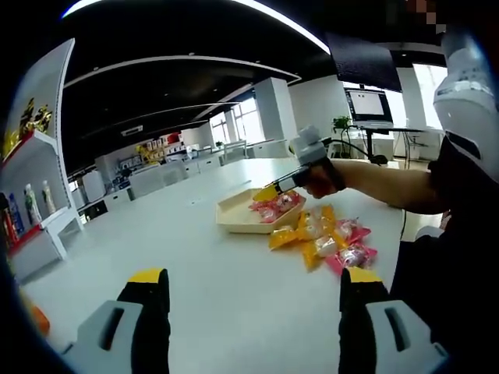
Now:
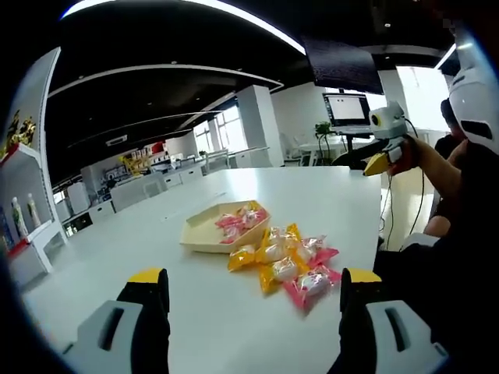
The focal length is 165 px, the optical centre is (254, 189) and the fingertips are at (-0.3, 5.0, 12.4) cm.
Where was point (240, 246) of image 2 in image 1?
[280, 225]
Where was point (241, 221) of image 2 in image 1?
[276, 204]
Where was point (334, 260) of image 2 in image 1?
[368, 238]
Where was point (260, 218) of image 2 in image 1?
[295, 202]
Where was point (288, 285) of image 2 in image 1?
[331, 259]
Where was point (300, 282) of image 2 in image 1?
[342, 255]
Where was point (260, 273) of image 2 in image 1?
[303, 250]
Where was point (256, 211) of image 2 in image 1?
[290, 195]
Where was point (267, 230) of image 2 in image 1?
[302, 212]
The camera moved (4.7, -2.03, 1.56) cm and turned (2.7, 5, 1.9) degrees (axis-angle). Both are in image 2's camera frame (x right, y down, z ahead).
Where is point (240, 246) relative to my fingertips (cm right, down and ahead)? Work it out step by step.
Same point in image 1: (280, 225)
Lens distortion: small
With the camera's turn undone = (280, 225) rotated by (-2.7, -5, -1.9) degrees = (267, 232)
Disparity in x = 267 - 240 = 27 px
Pixels from centre = 267 - 254 = 13 px
Depth = (focal length * move right - pixels from centre * move ahead) / disparity = (165 * 4.7 - 13 * 1.56) / 27 = (775.5 - 20.28) / 27 = 755.22 / 27 = 28.0 cm
Right of the camera: about -2.6 cm
Down from the camera: about 10.1 cm
Offset = (right, down, depth) - fingertips = (-2.6, 10.1, 28.0) - (-0.3, 5.0, 12.4) = (-2.3, 5.1, 15.6) cm
Between the fingers? no
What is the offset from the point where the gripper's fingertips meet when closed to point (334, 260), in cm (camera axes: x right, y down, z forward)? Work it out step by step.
Same point in image 1: (368, 238)
Lens distortion: large, but it has little effect on this depth
With the camera's turn undone = (368, 238) rotated by (-2.7, -5, -1.9) degrees = (351, 240)
Disparity in y = 240 - 260 = -20 px
Pixels from centre = 240 - 189 = 51 px
Depth = (focal length * move down - pixels from centre * move ahead) / disparity = (165 * (-2.03) - 51 * 1.56) / (-20) = (-334.95 - 79.56) / (-20) = -414.51 / (-20) = 20.7 cm
Right of the camera: about 11.9 cm
Down from the camera: about 10.5 cm
Offset = (right, down, depth) - fingertips = (11.9, 10.5, 20.7) - (-0.3, 5.0, 12.4) = (12.2, 5.5, 8.3) cm
Between the fingers? no
